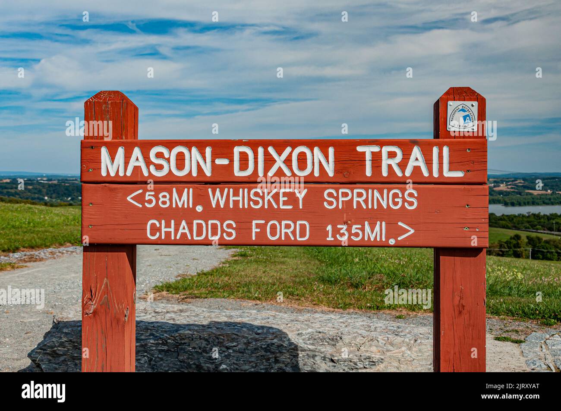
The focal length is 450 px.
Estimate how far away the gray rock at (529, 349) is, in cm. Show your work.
Opposite edges: (520, 349), (541, 349)
True size ≈ 26.0 cm
Apparent size = 541 - 520 = 21 px
Distance = focal length × true size / apparent size = 450 × 26.0 / 21 = 557.1 cm
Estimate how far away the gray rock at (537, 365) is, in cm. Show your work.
Opposite edges: (525, 360), (552, 370)
True size ≈ 31.9 cm
Apparent size = √((552 - 525)² + (370 - 360)²) = 29 px
Distance = focal length × true size / apparent size = 450 × 31.9 / 29 = 495.0 cm
